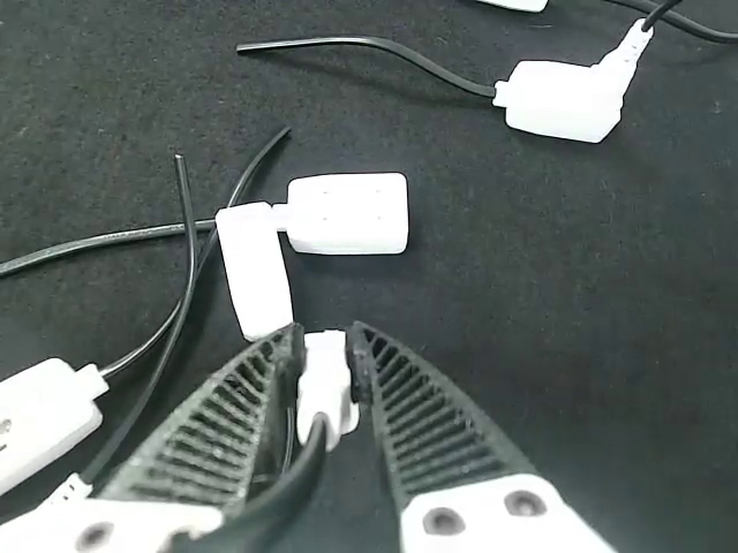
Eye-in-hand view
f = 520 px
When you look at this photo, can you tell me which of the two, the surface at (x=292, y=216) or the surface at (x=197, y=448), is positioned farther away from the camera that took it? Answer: surface at (x=292, y=216)
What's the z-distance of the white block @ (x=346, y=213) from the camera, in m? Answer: 0.208
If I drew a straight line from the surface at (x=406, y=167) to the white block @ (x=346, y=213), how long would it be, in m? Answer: 0.049
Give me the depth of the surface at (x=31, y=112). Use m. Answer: 0.232
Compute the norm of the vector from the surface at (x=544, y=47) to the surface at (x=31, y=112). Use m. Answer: 0.247
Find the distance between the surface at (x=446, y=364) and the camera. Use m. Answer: 0.213
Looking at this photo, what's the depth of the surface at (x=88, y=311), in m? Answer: 0.207
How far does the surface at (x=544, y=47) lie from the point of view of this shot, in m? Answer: 0.271
